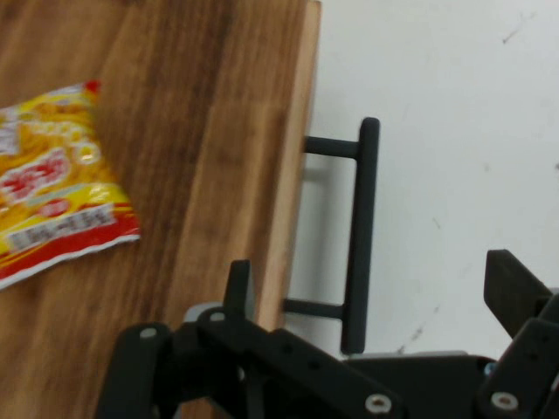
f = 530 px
distance pixel <113, 263> and the packet at <52, 184>
I need it in m.
=> 0.051 m.
Looking at this photo, what's the depth of the packet at <52, 184> (m)?
=> 0.273 m.
Where along the depth axis is pixel <313, 251>, counting from the camera (m)?
=> 0.409 m.
